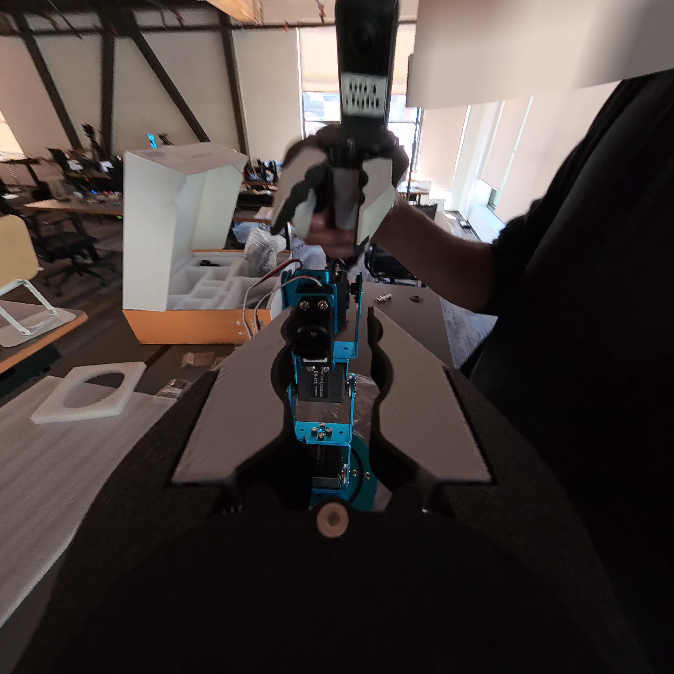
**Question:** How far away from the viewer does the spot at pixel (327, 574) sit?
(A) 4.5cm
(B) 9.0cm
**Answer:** A

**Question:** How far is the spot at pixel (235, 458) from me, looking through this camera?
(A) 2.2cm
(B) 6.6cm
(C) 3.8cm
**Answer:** B

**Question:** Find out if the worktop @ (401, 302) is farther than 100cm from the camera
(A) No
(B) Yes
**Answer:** A

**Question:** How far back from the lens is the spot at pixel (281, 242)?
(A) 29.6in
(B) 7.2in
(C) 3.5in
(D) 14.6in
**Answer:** A

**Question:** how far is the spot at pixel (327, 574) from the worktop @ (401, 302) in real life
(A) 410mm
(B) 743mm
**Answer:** B

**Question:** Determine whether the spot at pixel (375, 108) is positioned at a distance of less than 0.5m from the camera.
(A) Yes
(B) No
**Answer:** A

